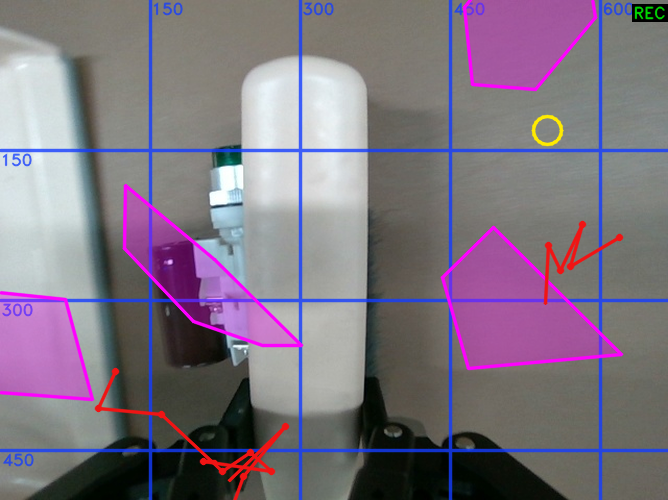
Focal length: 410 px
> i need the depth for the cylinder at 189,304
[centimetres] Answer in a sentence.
The camera's distance to the cylinder at 189,304 comes out to 15.5 centimeters.
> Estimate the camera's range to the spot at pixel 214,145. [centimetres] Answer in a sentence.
From the lens, the spot at pixel 214,145 is about 17.3 centimeters away.
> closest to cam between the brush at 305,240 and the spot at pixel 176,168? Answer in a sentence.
In the depth comparison of the brush at 305,240 and the spot at pixel 176,168, the closer one is the brush at 305,240.
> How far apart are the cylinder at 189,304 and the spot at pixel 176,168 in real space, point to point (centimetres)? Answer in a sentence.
Measured in 3D, the distance from the cylinder at 189,304 to the spot at pixel 176,168 is 6.3 centimeters.
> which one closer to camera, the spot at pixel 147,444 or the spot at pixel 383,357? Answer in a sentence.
From the camera's viewpoint, the closer of the spot at pixel 147,444 and the spot at pixel 383,357 is the spot at pixel 147,444.
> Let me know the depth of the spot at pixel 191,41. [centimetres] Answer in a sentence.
The spot at pixel 191,41 has a depth from the camera of 16.7 centimeters.
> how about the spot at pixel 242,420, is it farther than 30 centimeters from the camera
nope
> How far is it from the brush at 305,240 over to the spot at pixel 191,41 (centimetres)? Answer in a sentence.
A straight line from the brush at 305,240 to the spot at pixel 191,41 would be 12.0 centimeters long.
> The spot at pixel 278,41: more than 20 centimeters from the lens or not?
nope
